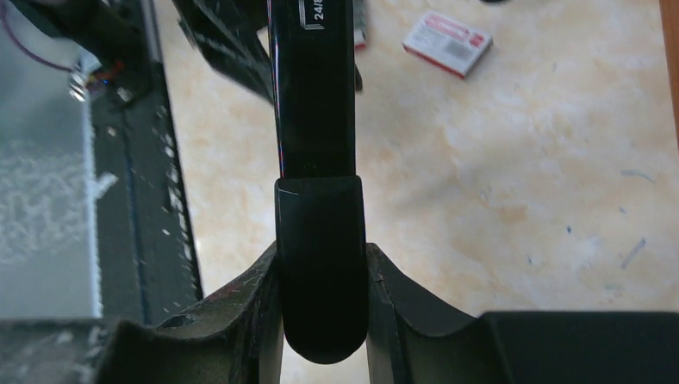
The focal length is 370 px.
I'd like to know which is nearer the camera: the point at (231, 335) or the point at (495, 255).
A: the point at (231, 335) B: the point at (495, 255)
A
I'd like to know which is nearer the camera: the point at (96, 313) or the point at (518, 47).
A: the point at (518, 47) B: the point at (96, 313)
A
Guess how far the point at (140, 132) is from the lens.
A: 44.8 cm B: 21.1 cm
A
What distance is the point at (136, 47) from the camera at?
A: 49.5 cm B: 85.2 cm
A
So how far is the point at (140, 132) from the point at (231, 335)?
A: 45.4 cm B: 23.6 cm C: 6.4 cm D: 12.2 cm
A
